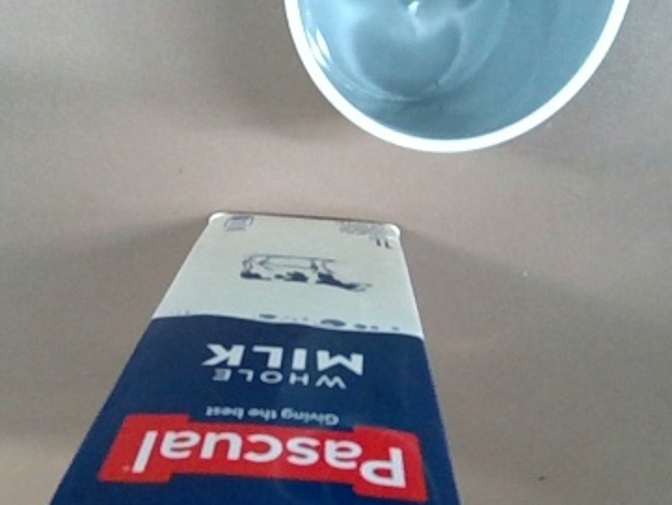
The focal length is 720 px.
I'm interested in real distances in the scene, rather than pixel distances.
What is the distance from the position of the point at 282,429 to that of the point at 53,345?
204 millimetres

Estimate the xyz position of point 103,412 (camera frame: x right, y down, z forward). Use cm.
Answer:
(-4.4, 3.0, 13.1)

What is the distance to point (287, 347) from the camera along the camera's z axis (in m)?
0.161

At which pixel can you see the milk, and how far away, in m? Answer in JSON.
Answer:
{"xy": [287, 433], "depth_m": 0.128}

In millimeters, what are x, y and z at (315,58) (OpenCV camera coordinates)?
(-5, -47, 182)

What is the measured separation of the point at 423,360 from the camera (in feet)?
0.535

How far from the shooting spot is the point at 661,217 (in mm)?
293

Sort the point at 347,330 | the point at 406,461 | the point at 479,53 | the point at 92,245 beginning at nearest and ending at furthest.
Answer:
the point at 406,461, the point at 347,330, the point at 479,53, the point at 92,245

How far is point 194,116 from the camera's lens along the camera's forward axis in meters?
0.277

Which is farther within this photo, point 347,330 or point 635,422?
point 635,422

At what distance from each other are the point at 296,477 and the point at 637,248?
22.3cm

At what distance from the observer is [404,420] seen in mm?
137

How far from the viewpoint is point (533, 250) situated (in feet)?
0.967

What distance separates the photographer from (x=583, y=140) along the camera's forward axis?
11.17 inches

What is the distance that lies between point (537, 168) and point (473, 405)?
0.340 ft

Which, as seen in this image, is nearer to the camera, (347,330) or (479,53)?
(347,330)

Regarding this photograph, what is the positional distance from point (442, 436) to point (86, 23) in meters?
0.209

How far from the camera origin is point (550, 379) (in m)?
0.310
